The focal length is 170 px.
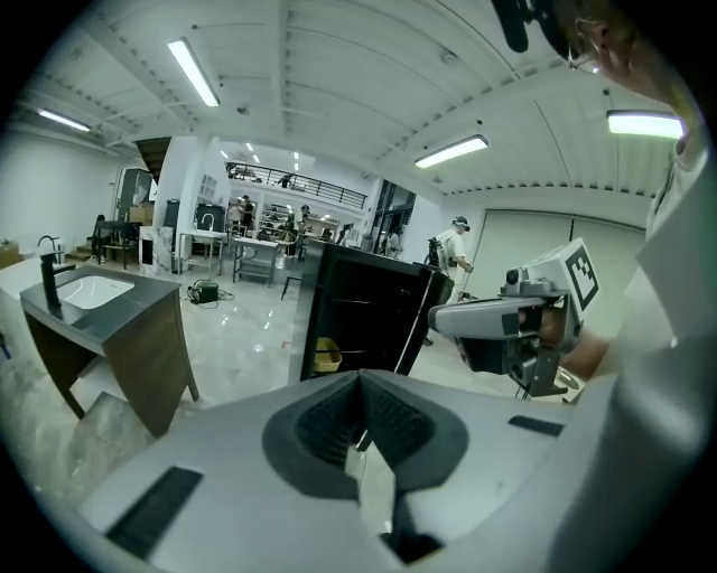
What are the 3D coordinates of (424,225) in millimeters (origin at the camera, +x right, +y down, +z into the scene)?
(1870, -1727, 4396)

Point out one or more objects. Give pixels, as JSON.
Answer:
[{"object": "black tap", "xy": [48, 279]}]

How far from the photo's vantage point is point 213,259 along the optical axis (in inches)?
107.16

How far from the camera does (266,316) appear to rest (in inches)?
78.75

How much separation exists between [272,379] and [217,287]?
64.32 inches

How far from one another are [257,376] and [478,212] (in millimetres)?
4575

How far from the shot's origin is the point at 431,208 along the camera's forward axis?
415.7cm

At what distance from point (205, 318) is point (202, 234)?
72.33 inches

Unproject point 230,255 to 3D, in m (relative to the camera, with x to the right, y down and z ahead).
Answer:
(-3.069, -0.762, 3.510)

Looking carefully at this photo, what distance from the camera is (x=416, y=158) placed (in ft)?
8.437

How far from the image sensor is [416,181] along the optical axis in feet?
11.272

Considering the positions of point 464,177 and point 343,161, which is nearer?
point 464,177

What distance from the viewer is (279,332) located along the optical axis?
1.759 meters

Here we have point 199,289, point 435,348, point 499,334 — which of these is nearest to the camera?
point 499,334

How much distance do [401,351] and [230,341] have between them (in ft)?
5.200

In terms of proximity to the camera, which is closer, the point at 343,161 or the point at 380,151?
the point at 380,151

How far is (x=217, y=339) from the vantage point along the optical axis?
4.324 feet

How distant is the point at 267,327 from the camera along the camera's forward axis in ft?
5.835
